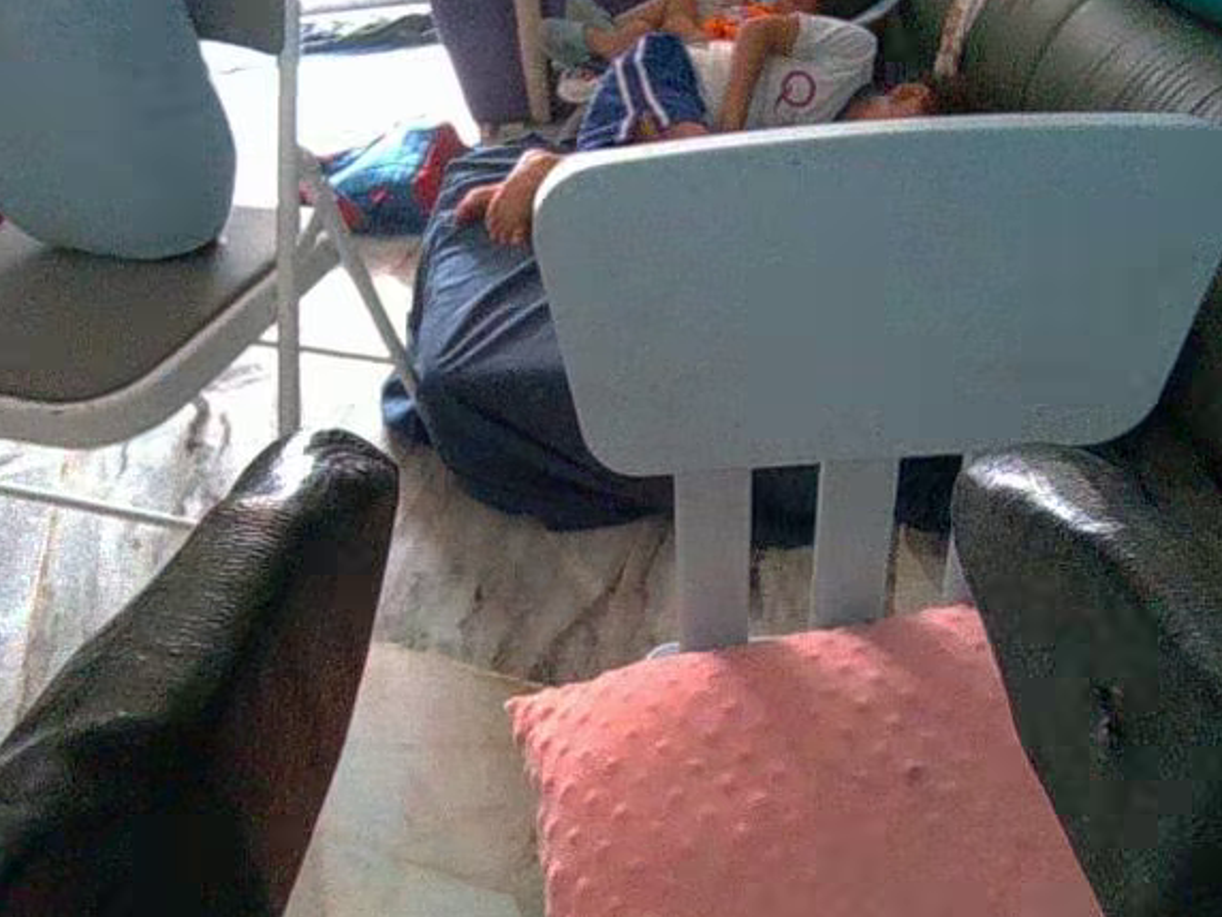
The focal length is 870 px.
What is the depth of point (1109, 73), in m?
0.981
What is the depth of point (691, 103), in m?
1.051
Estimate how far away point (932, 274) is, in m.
0.421
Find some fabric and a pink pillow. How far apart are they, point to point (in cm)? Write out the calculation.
Fabric: pixel (646, 95), depth ≈ 105.3 cm
Pink pillow: pixel (827, 789), depth ≈ 42.3 cm
Offset across the image ≈ 59.5 cm
Depth offset = 105.3 − 42.3 = 63.0 cm
Straight-line distance = √(offset across the image² + depth offset²) = √(59.5² + 63.0²) = 86.7 cm
